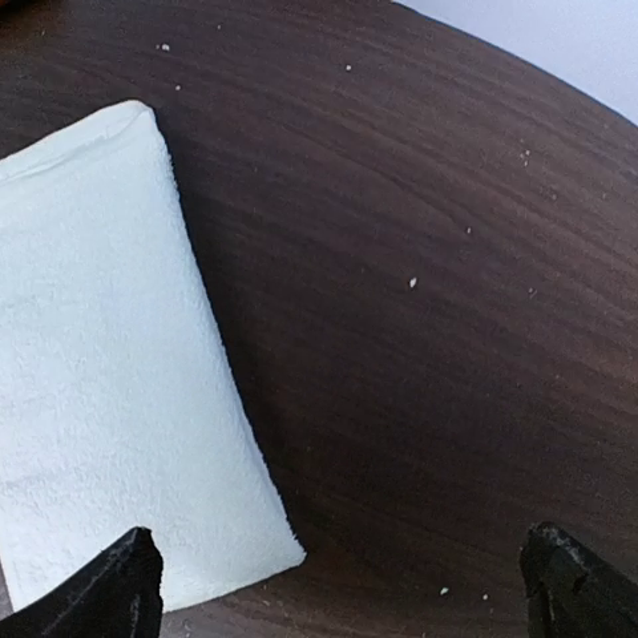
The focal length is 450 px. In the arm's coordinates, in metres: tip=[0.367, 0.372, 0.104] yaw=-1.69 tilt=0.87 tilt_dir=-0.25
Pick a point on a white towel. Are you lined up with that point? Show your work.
White towel: at (112, 428)
Where the gripper would land, going straight down: (310, 539)
Gap right in the picture ~ -0.083 m
Gap up in the picture ~ 0.040 m
Picture right, in the arm's axes = (cos(yaw), sin(yaw)) = (cos(-1.69), sin(-1.69)) = (-0.119, -0.993)
Picture up, in the arm's axes = (-sin(yaw), cos(yaw)) = (0.993, -0.119)
Move = gap right * picture right + gap up * picture up = -0.083 * (-0.119, -0.993) + 0.040 * (0.993, -0.119) = (0.050, 0.078) m
Goal = tip + move = (0.367, 0.372) + (0.050, 0.078) = (0.417, 0.450) m
Length of the move = sqrt(0.050**2 + 0.078**2) = 0.093 m
Lined up (within 0.02 m)? 0.093 >= 0.02, so no
